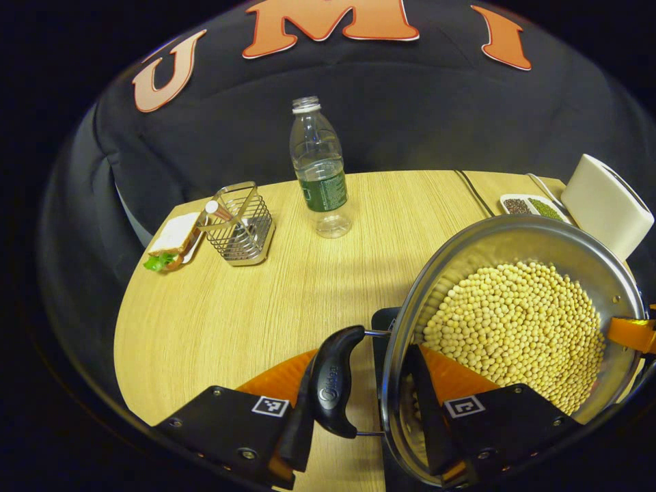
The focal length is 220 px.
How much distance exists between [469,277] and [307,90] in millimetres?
465

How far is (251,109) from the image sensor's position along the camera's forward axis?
14.72 inches

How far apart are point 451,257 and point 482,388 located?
105 mm

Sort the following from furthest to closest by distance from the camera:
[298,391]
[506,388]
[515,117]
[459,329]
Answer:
[515,117]
[459,329]
[298,391]
[506,388]

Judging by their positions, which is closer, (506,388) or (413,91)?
(506,388)

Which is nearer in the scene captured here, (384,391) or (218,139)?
(384,391)

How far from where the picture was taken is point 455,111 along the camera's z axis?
0.33 m

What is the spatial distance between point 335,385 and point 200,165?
646 mm

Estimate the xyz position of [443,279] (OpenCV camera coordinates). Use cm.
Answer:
(9.3, 3.1, 15.9)

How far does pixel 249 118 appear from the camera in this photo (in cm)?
39.3

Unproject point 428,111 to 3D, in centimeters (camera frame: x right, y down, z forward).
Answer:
(19.8, -33.4, 34.8)

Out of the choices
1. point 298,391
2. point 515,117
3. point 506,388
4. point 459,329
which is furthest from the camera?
point 515,117

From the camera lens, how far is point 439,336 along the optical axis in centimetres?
14.5

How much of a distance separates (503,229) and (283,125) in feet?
1.56

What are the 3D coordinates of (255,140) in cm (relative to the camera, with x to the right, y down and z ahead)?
(-18.4, -28.2, 44.7)

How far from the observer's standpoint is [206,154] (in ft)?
1.55

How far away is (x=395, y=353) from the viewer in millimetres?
101

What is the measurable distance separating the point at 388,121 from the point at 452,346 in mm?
475

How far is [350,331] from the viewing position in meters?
0.13

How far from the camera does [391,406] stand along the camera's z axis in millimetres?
77

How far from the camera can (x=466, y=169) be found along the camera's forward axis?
1.556 feet

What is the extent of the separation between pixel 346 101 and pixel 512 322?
493mm

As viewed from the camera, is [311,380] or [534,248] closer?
[311,380]
